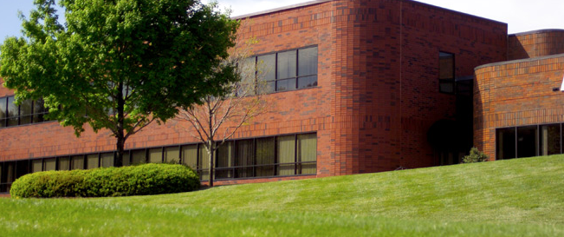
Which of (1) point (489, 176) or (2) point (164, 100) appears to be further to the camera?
(2) point (164, 100)

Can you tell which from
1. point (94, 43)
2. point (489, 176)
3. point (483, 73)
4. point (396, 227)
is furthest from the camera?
point (483, 73)

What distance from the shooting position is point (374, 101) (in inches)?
1279

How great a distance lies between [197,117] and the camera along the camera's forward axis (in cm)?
3476

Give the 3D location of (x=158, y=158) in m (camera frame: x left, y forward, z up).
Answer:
(5.92, 39.84, -1.92)

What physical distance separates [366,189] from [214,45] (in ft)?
25.8

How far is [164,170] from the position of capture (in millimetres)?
29010

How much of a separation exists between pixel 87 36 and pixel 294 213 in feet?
50.4

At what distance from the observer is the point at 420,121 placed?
3397cm

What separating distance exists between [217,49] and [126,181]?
5.67m

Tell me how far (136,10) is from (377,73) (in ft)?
34.8

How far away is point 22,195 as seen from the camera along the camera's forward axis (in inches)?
1262

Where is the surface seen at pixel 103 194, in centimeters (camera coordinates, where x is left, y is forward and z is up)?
(633, 2940, -270)

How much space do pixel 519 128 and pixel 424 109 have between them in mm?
4431

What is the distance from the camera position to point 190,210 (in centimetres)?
1319

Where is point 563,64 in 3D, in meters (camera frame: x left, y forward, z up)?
(-10.27, 29.76, 1.96)

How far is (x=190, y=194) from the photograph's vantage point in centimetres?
2713

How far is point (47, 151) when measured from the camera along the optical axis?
45.8 m

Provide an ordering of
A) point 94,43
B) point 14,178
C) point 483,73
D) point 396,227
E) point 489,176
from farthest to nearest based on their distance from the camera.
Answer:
point 14,178, point 483,73, point 94,43, point 489,176, point 396,227

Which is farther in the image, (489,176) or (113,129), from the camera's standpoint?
(113,129)

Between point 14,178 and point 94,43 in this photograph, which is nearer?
point 94,43

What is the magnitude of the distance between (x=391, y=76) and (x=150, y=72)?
10.7 m

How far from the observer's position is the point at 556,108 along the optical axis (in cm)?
2990
